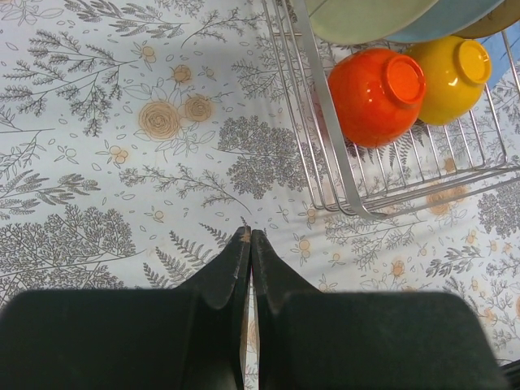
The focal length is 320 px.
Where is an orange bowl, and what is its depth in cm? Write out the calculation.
Pixel: (378, 84)
Endpoints: (367, 49), (393, 140)
Size in pixels = sqrt((393 - 367)^2 + (140 - 49)^2) = 95 px
Real size: about 9.8 cm
Distance from the camera = focal length * real size / size in pixels = 320 * 9.8 / 95 = 33.0 cm
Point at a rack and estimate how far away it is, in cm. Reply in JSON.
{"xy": [428, 168], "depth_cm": 42.7}
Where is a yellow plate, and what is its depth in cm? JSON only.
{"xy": [490, 26], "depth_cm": 34.3}
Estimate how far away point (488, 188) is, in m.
0.450
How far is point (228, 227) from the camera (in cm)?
32.2
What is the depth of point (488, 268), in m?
0.443
